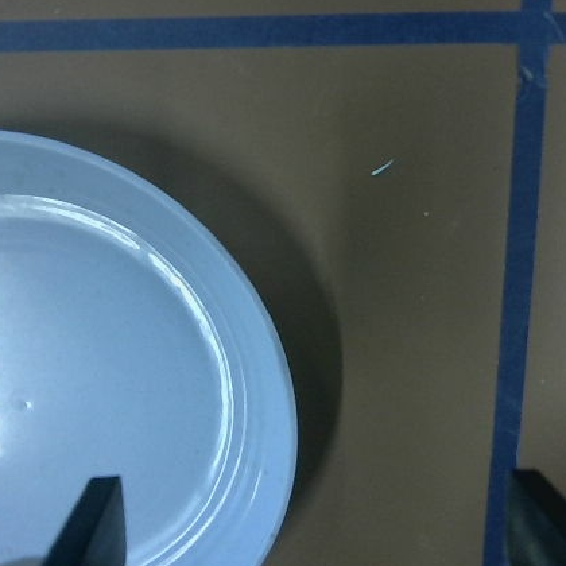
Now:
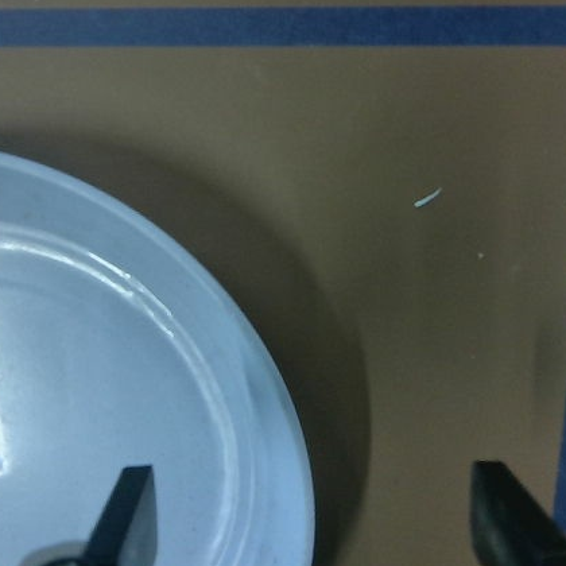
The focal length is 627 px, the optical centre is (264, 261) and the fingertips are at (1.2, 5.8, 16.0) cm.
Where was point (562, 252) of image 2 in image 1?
[491, 209]
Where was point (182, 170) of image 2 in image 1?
[182, 149]
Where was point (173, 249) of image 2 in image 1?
[177, 210]
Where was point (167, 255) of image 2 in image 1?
[174, 217]
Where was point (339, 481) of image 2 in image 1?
[318, 403]
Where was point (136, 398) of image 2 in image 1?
[147, 341]
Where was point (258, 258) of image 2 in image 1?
[246, 219]
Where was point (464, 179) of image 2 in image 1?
[410, 152]
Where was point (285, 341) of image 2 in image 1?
[271, 288]
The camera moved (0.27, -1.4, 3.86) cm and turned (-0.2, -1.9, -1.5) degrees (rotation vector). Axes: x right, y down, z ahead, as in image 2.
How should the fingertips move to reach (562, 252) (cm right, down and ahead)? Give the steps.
Same point in image 1: (491, 209)
Lens distortion: small
Without the rotation = (491, 209) rotated by (0.2, 1.9, 1.5) degrees = (516, 212)
Parallax in x = 516 - 562 = -46 px
Pixels from centre = 516 - 264 = 252 px
Depth = (focal length × move right - pixels from centre × move ahead) / parallax = (627 × 0.27 - 252 × 3.86) / (-46) = (169.29 - 972.72) / (-46) = -803.43 / (-46) = 17.5 cm
Right of the camera = (x - centre x) × depth / focal length = (562 - 264) × 17.5 / 627 = 8.3 cm
Down from the camera = (y - centre y) × depth / focal length = (252 - 261) × 17.5 / 627 = -0.3 cm
Offset = (right, down, depth) - fingertips = (8.3, -0.3, 17.5) - (1.2, 5.8, 16.0) = (7.1, -6.1, 1.5) cm
Would the fingertips close on that exact spot? no
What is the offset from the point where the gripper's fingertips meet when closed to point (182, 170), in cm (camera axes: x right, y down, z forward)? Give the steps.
Same point in image 1: (182, 149)
Lens distortion: small
Without the rotation = (182, 149) rotated by (0.2, 1.9, 1.5) degrees = (206, 145)
Parallax in y = 145 - 170 = -25 px
Pixels from centre = 145 - 261 = -116 px
Depth = (focal length × move down - pixels from centre × move ahead) / parallax = (627 × (-1.4) - (-116) × 3.86) / (-25) = (-877.8 - (-447.76)) / (-25) = -430.04 / (-25) = 17.2 cm
Right of the camera = (x - centre x) × depth / focal length = (182 - 264) × 17.2 / 627 = -2.2 cm
Down from the camera = (y - centre y) × depth / focal length = (170 - 261) × 17.2 / 627 = -2.5 cm
Offset = (right, down, depth) - fingertips = (-2.2, -2.5, 17.2) - (1.2, 5.8, 16.0) = (-3.4, -8.3, 1.2) cm
Would the fingertips close on that exact spot? no
